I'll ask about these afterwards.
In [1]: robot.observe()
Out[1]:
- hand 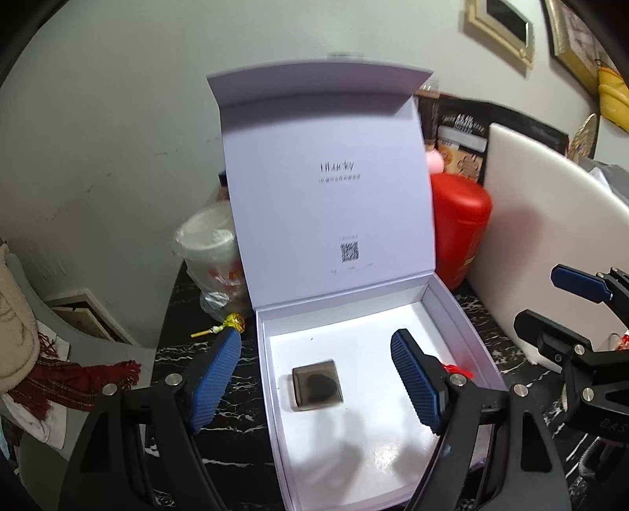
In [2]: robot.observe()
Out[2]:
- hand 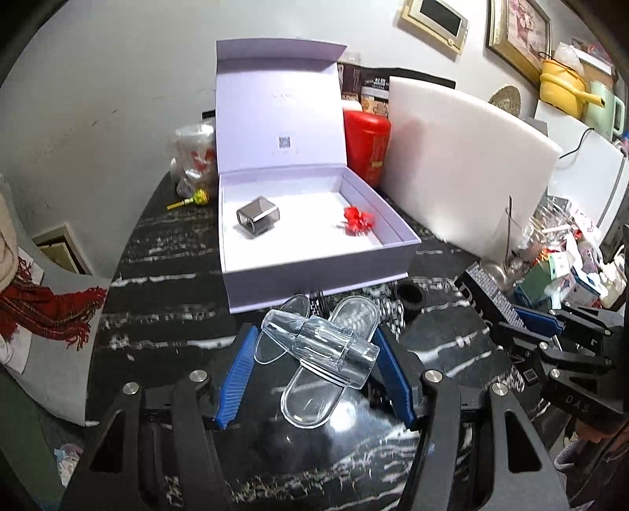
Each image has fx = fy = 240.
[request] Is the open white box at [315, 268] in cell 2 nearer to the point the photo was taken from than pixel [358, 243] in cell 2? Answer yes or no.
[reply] yes
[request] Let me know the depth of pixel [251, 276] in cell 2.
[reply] 21.7 cm
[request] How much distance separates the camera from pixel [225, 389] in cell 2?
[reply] 7.1 cm
